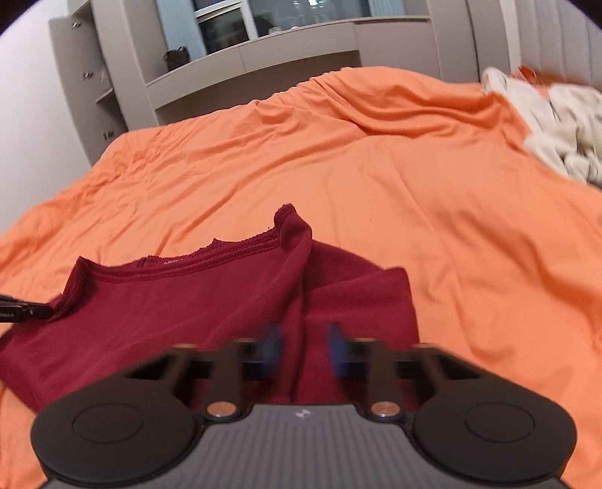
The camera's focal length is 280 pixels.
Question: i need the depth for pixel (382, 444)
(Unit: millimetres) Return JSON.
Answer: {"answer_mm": 45}

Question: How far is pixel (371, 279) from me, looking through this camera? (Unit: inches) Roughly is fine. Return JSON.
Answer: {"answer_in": 7}

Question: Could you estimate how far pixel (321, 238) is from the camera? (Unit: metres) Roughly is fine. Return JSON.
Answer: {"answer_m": 0.31}

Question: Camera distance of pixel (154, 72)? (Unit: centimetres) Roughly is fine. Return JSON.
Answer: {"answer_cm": 144}

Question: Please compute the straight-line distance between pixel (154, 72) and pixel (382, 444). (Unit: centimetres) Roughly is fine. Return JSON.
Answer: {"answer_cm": 226}

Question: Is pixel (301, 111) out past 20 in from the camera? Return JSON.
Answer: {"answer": true}

